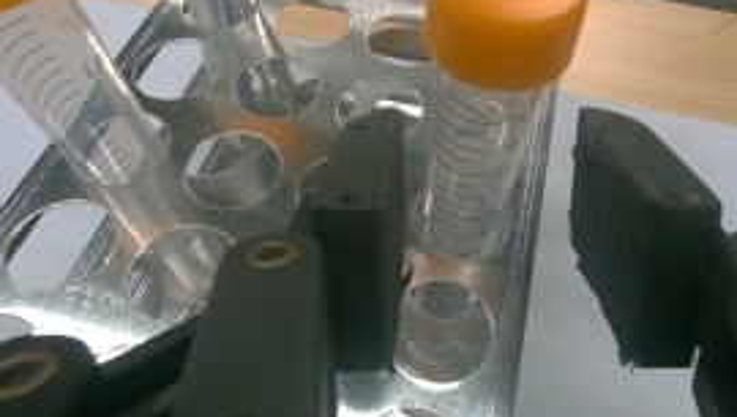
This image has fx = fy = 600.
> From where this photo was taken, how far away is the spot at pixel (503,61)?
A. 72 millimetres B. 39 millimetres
A
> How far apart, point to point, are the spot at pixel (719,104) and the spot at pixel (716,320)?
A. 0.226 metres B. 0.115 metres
A
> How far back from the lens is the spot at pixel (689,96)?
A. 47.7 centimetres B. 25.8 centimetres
B
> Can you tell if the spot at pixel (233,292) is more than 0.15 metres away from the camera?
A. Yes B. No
B
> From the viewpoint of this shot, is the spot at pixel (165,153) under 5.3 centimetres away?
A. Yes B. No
B
